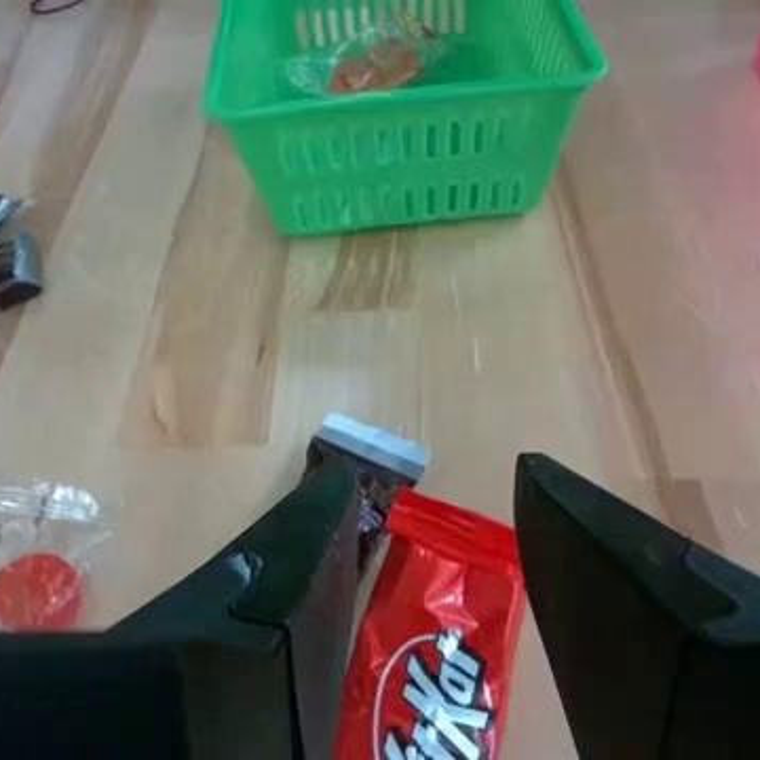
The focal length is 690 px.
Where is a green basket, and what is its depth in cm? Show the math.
Position in the image: (402, 96)
Endpoints: (210, 119), (573, 119)
Size in pixels = 573 - 210 = 363 px
Actual size ~ 10.3 cm
Distance from the camera = focal length * actual size / size in pixels = 690 * 10.3 / 363 = 19.6 cm
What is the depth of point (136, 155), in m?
0.278
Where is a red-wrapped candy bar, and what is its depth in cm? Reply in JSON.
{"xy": [429, 632], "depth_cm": 13.9}
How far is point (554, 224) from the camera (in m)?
0.234
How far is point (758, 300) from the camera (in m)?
0.206
